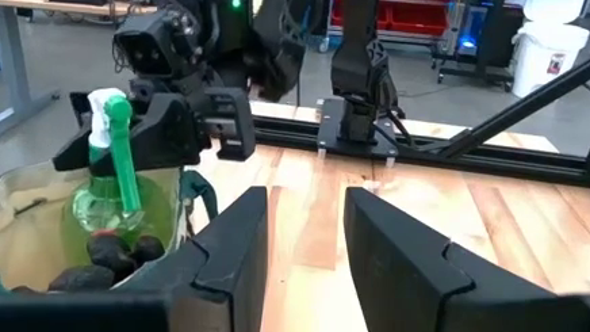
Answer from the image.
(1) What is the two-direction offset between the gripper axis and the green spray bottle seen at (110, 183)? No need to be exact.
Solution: Left: 5 inches / down: 3 inches
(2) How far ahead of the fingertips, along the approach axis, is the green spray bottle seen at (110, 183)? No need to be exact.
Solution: ~7 inches
